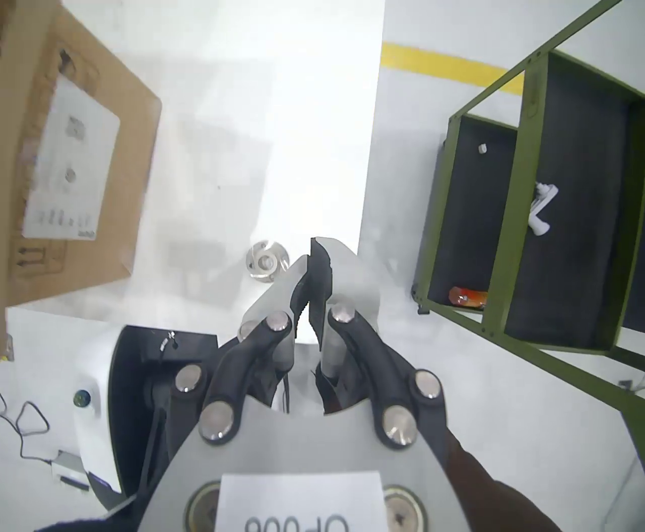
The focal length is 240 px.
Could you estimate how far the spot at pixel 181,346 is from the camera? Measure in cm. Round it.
70 cm, roughly.

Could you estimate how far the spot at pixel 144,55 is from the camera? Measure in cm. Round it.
29 cm, roughly.

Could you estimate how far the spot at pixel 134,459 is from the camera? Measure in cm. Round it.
65 cm, roughly.

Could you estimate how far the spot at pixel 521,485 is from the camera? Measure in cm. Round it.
108 cm, roughly.

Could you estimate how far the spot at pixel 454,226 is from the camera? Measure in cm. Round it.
82 cm, roughly.

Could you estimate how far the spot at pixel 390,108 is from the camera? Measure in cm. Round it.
92 cm, roughly.

